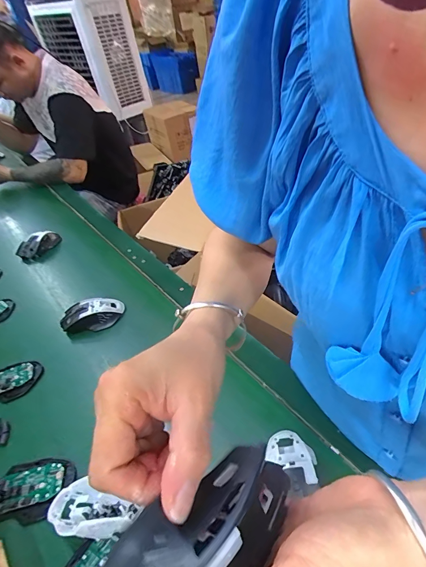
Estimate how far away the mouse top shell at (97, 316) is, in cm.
64.7
